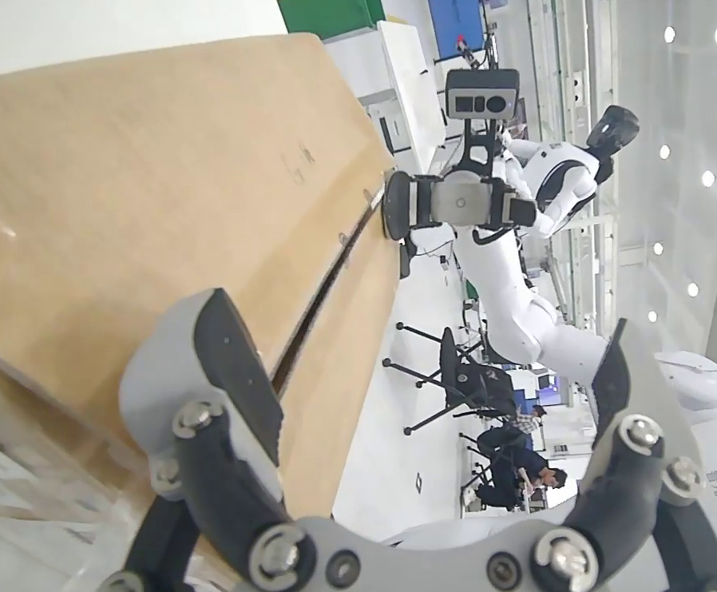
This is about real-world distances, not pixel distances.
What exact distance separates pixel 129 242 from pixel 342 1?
6.591 feet

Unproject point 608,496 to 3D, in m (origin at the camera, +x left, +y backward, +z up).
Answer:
(-0.043, -0.059, -0.035)

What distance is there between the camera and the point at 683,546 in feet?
0.19

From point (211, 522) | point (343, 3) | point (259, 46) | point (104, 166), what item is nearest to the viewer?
point (211, 522)

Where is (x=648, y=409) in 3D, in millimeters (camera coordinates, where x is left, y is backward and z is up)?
(-65, -75, -26)

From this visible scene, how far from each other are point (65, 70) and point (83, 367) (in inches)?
3.59

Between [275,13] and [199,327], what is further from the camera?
[275,13]

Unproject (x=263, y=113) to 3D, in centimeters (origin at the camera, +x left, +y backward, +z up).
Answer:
(5.2, -21.8, 10.0)

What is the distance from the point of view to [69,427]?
0.344 feet

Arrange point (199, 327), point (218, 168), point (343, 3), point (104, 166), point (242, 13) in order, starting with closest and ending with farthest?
1. point (199, 327)
2. point (104, 166)
3. point (218, 168)
4. point (242, 13)
5. point (343, 3)

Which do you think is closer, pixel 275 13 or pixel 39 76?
pixel 39 76

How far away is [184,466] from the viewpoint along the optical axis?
0.07 metres

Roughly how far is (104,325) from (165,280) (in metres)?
0.03

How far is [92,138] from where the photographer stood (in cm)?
12.7

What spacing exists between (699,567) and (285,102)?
276 millimetres

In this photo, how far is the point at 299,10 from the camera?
1.73 m

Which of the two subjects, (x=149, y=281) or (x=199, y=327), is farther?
(x=149, y=281)

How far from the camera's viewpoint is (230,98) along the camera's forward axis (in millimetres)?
194

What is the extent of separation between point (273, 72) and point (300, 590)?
0.869 feet

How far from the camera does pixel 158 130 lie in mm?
151

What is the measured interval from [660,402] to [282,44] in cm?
30.0

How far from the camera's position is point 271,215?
200 millimetres

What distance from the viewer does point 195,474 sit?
72 mm
